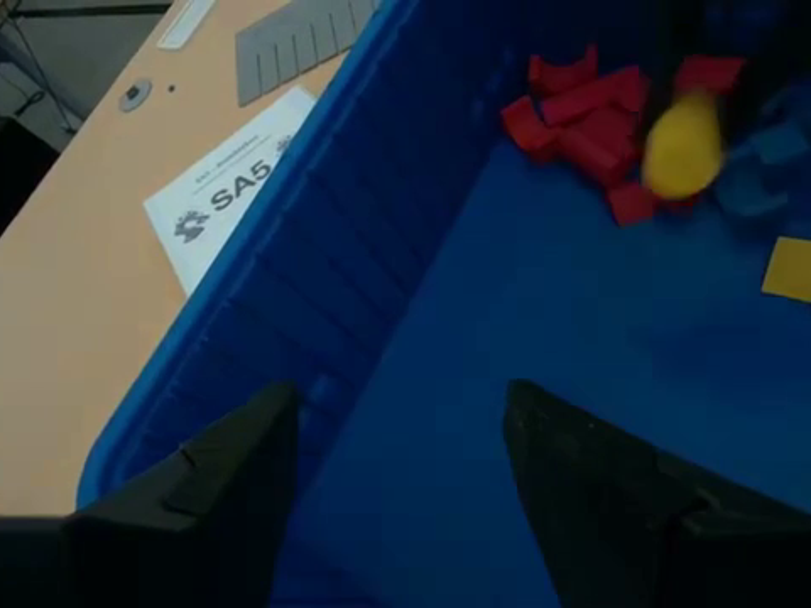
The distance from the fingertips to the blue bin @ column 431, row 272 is 408 millimetres.
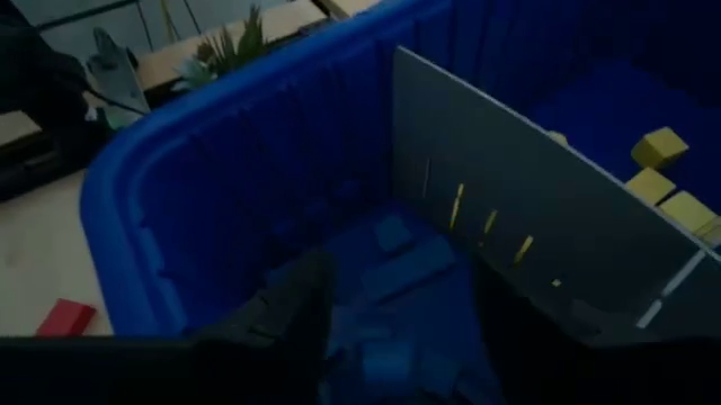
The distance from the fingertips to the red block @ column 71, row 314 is 371 millimetres.
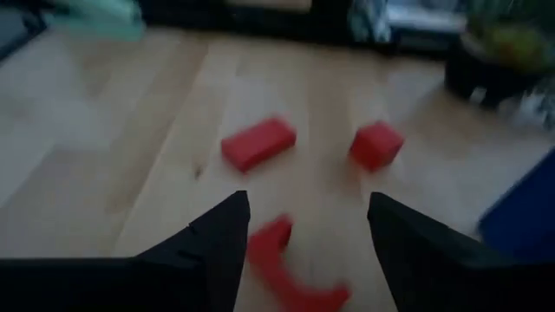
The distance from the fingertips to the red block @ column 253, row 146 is 131 millimetres.
